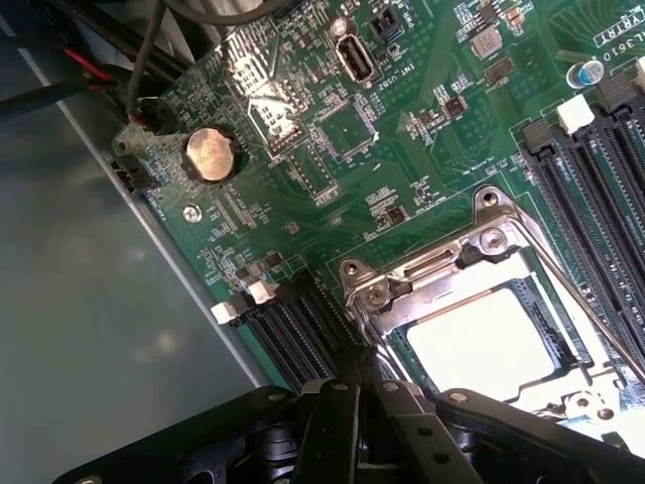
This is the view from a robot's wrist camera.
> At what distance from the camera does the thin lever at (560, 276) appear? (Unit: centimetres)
Maybe 11.9 cm.
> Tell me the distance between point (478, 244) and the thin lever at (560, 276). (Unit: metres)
About 0.026 m, straight-line.
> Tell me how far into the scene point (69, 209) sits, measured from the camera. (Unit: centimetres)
It's roughly 13.9 cm from the lens.
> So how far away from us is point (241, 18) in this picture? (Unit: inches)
It's roughly 4.2 in from the lens.
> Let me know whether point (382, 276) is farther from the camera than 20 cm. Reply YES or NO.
NO
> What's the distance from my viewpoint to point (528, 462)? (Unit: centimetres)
It's about 8.3 cm away.
